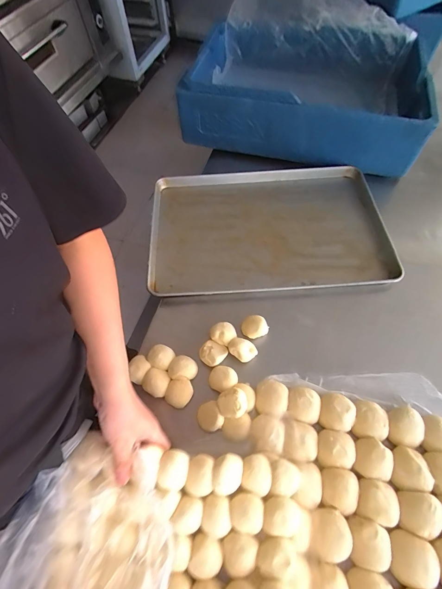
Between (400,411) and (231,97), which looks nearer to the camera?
(400,411)

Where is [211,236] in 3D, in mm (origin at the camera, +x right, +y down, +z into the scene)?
(-24, -156, 806)

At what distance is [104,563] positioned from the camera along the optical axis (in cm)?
41.0

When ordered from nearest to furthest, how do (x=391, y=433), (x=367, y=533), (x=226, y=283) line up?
(x=367, y=533) → (x=391, y=433) → (x=226, y=283)

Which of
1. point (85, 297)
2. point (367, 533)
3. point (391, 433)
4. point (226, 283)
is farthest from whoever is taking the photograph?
point (226, 283)

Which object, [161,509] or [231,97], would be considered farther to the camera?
[231,97]

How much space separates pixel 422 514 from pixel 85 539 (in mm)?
519

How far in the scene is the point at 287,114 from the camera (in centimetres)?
82.1

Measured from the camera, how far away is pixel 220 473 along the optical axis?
462mm

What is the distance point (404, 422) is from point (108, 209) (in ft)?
1.962

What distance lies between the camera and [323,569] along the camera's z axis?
44.4cm

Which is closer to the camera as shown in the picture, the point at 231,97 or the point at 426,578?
the point at 426,578

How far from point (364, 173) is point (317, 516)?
871 mm

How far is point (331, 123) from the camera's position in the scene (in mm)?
799

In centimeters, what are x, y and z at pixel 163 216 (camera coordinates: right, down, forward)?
(-15.8, -21.7, 83.0)

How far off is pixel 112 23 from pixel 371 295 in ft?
8.245

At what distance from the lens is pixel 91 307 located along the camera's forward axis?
0.425 metres

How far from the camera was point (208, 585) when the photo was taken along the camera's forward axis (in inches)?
16.91

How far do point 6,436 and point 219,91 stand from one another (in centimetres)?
89.0

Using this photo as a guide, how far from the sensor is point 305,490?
0.490 metres

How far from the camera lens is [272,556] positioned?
0.425 metres

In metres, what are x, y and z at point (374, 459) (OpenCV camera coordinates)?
(0.260, 0.280, 0.510)

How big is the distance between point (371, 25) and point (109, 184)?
1.086m
